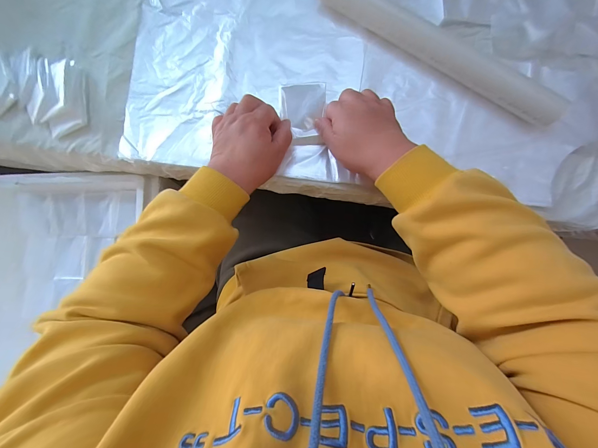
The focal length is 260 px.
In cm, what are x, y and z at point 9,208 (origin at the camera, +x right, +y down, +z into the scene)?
(-53.9, -2.8, 48.3)

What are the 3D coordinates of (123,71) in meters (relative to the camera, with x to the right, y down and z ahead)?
(-0.265, -0.231, 0.393)

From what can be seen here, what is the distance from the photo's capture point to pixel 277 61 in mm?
381

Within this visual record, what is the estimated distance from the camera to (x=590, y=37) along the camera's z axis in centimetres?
34.6

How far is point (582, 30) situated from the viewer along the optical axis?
0.347 m

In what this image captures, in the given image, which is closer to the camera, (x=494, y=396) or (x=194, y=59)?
(x=494, y=396)

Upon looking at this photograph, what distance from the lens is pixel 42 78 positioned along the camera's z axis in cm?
37.2

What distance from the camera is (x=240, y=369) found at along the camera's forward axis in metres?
0.188

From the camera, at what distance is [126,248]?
0.261 meters

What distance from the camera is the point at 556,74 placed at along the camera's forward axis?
1.119ft

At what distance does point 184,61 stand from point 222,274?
34.1 cm

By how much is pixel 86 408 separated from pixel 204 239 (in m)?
0.153

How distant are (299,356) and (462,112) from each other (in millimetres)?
369

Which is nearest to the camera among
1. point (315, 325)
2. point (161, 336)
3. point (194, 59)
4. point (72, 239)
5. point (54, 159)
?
point (315, 325)

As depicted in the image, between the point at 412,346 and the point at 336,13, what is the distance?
1.442 ft

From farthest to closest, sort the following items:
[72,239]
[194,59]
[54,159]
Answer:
[72,239]
[54,159]
[194,59]

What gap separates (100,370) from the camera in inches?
7.66

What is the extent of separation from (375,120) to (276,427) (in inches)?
11.35

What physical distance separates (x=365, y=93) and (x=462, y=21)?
184mm

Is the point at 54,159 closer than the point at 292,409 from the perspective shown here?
No

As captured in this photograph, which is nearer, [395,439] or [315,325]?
[395,439]

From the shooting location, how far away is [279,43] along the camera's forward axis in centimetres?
38.3

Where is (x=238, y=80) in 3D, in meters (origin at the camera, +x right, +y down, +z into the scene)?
(-0.088, -0.209, 0.378)
